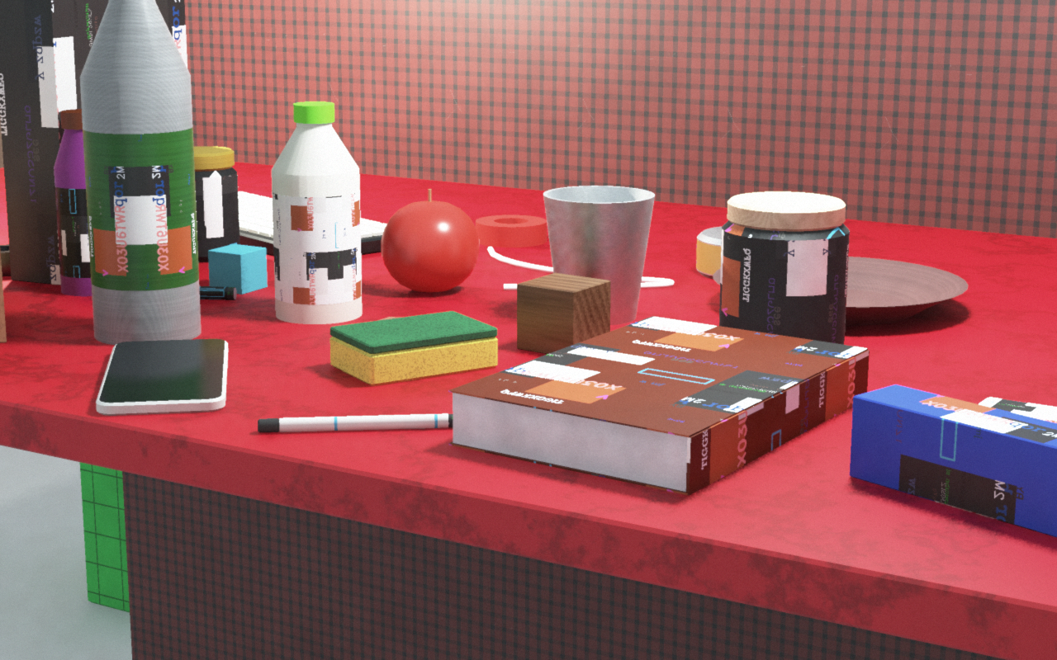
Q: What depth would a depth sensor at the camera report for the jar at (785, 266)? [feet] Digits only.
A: 3.8
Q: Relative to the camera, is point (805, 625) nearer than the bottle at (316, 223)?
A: No.
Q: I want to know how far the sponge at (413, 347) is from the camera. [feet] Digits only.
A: 3.7
